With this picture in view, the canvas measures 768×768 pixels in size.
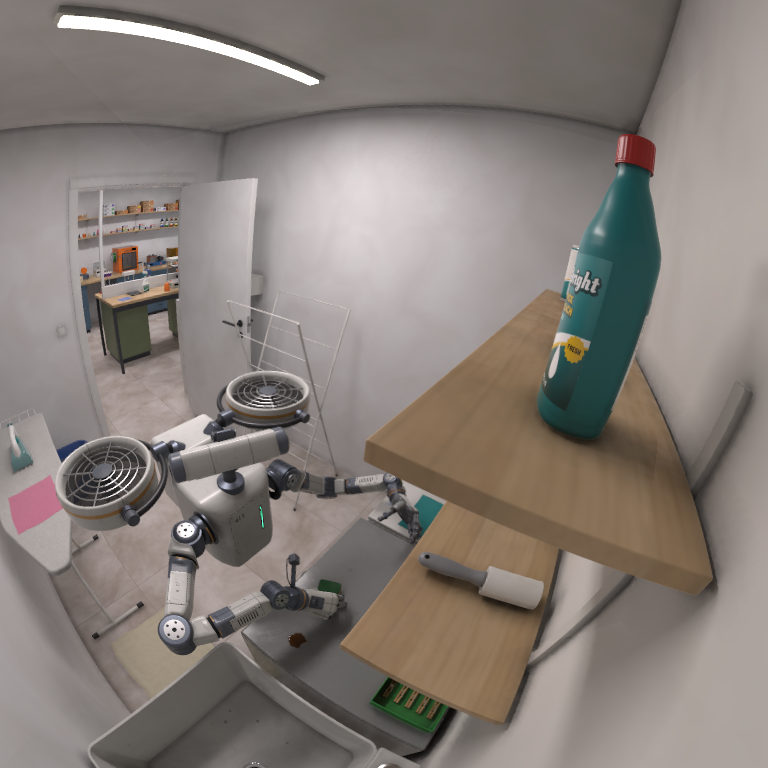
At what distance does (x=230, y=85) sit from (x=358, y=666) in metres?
2.412

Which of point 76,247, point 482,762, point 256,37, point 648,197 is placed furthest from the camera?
point 76,247

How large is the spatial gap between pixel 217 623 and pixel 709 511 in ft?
2.752

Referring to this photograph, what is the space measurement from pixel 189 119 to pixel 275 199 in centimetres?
93.3

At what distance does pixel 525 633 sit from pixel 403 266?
1773 mm

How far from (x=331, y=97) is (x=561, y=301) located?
1.619 metres

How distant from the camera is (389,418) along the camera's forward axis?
7.400ft

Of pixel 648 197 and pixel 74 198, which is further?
pixel 74 198

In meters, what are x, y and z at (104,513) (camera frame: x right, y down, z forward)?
(-0.610, 0.283, 0.558)

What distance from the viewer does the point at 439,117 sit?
4.741ft

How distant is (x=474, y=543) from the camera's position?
0.614 meters

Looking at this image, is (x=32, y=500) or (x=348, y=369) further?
(x=348, y=369)

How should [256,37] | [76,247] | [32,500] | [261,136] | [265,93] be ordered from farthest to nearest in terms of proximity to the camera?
[261,136], [76,247], [265,93], [32,500], [256,37]

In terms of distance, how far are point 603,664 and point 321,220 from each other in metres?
2.311

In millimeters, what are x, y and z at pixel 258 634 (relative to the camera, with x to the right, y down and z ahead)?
(-339, 676, 737)

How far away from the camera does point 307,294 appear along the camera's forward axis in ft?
7.462

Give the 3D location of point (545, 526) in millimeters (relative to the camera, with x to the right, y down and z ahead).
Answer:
(99, 87, 187)

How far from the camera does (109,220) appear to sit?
434.9cm

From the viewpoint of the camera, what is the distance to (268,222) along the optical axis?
7.384 ft

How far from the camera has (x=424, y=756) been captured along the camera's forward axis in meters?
0.514

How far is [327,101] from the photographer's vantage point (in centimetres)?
153.0

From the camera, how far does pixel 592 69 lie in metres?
0.667

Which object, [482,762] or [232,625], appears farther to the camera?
[232,625]
